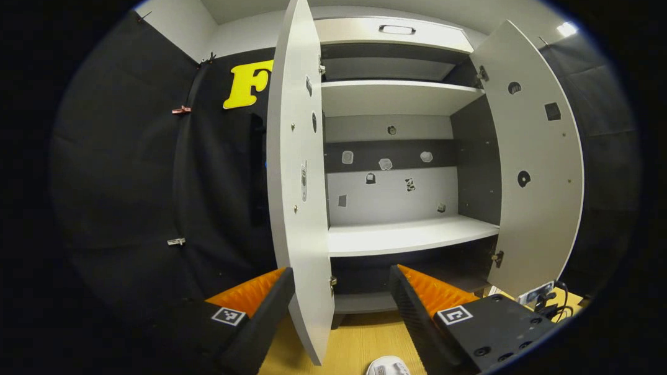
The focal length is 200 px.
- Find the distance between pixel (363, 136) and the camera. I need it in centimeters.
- 68.7 centimeters
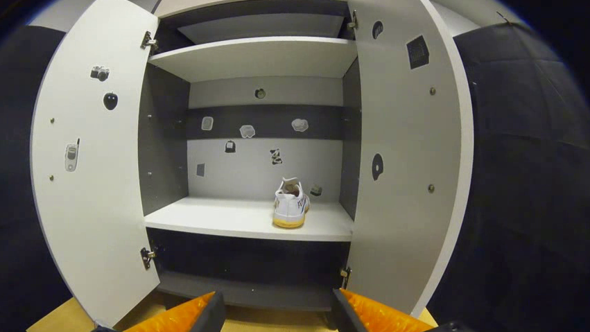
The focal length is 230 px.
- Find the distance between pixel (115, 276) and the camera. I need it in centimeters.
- 26.1 centimeters
